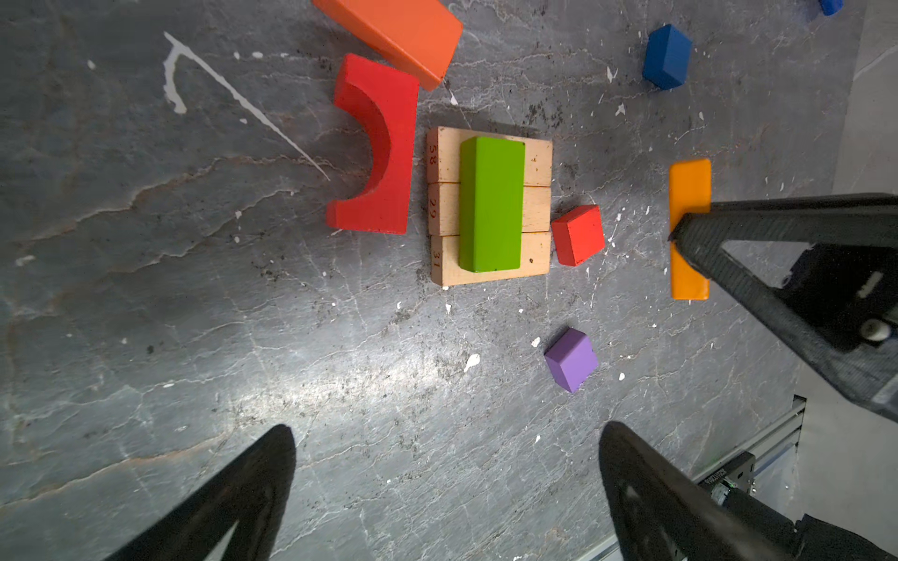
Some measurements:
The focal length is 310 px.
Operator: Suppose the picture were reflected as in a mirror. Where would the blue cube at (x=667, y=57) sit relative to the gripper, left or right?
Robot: left
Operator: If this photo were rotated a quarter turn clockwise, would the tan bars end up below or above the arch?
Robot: below
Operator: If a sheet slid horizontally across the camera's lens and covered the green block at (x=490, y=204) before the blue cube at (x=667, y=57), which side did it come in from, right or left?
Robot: left
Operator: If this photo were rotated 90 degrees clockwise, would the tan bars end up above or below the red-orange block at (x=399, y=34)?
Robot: below
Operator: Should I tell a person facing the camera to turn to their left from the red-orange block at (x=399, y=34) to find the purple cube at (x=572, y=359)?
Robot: yes
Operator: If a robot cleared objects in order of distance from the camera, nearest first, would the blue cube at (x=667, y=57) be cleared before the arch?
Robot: no
